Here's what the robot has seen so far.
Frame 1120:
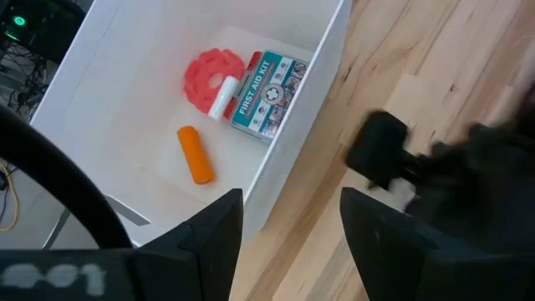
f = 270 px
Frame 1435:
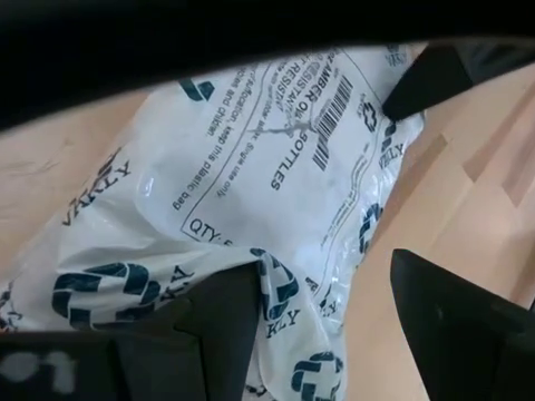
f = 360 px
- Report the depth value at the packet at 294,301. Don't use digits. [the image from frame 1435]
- One hundred eleven millimetres.
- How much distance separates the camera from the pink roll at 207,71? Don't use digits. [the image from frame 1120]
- Four hundred ninety-seven millimetres.
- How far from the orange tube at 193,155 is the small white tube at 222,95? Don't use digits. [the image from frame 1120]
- One hundred thirteen millimetres.
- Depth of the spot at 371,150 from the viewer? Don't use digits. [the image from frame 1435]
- One hundred forty-eight millimetres.
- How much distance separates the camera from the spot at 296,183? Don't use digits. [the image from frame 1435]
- One hundred twenty-one millimetres.
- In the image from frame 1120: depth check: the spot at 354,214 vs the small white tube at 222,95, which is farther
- The small white tube at 222,95.
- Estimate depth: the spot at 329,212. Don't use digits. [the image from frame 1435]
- One hundred thirty millimetres.
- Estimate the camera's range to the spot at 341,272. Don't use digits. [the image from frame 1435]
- One hundred thirty-three millimetres.
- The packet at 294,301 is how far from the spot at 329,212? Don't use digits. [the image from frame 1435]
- Thirty-six millimetres.
